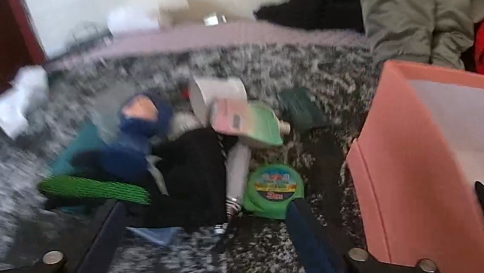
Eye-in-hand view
1. How far are the green cuff near (97,190) and the blue doll near (143,118) from each other?
(1) 0.086 m (2) 0.246 m (3) 0.415 m (4) 0.145 m
1
2. How far are the pink box near (421,186) and the pink-green pouch near (246,122) from each other?
(1) 0.103 m (2) 0.182 m
2
3. width check, the round green tin vs 0.095 m: is it wider
(1) No (2) Yes
1
4. Please tell me the depth of the pink-green pouch as seen from the camera.
(1) 0.517 m (2) 0.143 m (3) 0.075 m (4) 0.272 m
4
5. Of the two, the green cuff and the round green tin, which one is farther back?
(1) the green cuff (2) the round green tin
2
